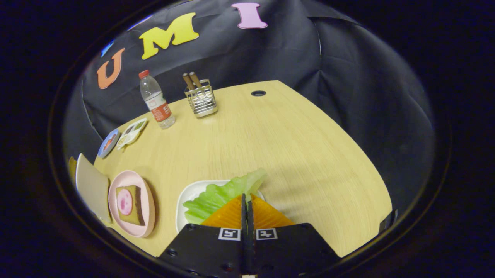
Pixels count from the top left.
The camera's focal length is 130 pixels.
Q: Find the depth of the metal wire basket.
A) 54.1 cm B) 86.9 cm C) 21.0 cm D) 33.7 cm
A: D) 33.7 cm
